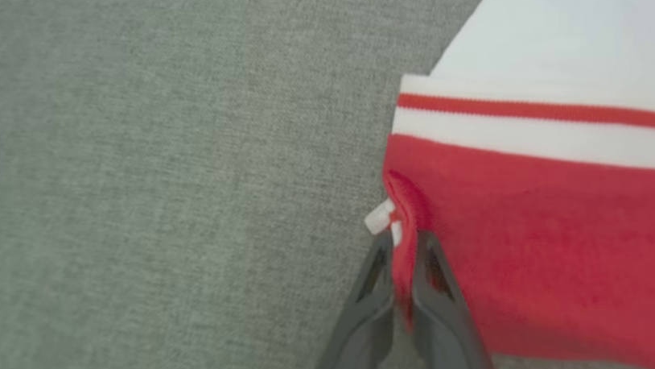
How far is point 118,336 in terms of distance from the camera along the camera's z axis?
0.339 ft

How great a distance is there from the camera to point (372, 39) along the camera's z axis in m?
0.12

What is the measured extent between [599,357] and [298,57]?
11.6cm

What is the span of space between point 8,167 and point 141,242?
5.3 centimetres

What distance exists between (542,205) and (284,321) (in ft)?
0.23

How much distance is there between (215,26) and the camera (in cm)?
13.8

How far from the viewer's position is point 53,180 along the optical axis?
0.12m

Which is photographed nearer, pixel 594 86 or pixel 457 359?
pixel 457 359

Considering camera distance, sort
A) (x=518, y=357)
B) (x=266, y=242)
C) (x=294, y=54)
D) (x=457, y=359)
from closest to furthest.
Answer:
1. (x=457, y=359)
2. (x=518, y=357)
3. (x=266, y=242)
4. (x=294, y=54)

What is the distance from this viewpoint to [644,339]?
76mm

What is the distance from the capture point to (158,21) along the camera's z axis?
14.4 cm

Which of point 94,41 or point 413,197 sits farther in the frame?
point 94,41

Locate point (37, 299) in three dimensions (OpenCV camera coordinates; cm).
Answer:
(-7.4, 3.0, 11.1)

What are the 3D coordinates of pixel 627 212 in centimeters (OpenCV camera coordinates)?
(7.5, 0.7, 8.7)

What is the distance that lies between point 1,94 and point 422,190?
0.14 m

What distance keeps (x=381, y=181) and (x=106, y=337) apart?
78 millimetres

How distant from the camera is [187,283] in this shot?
0.10 m

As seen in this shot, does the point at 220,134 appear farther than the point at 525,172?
Yes

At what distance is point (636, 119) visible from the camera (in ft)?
0.31

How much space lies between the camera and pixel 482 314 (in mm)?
85

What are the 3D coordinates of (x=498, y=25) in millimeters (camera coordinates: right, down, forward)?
(52, -49, 115)

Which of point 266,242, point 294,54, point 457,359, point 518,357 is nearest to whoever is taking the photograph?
point 457,359

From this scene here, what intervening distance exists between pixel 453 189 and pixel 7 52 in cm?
15.9
